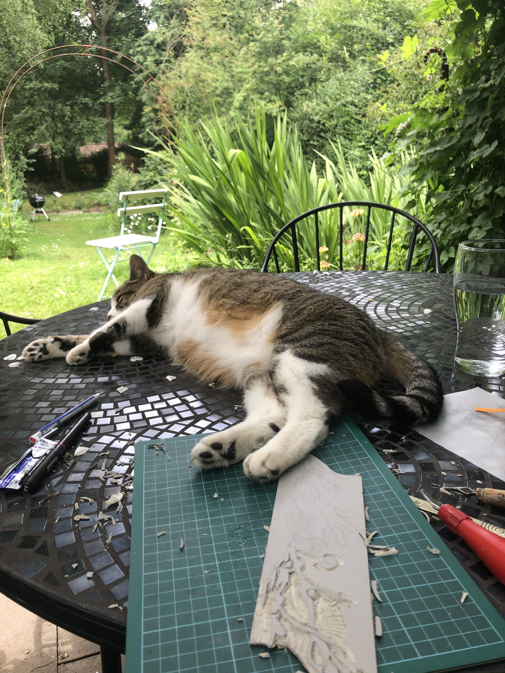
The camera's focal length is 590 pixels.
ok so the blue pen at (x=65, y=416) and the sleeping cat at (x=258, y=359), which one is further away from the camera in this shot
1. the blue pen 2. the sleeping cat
2
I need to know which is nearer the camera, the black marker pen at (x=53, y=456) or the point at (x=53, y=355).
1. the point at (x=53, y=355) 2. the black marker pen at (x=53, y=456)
2
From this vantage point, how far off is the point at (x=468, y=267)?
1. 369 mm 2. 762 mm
2
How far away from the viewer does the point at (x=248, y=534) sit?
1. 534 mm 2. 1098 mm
1
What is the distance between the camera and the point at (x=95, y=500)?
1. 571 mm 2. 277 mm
1
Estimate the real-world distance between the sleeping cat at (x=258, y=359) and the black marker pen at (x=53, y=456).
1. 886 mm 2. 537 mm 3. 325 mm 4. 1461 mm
3
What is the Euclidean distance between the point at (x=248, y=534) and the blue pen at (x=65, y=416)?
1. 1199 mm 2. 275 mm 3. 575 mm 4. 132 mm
2
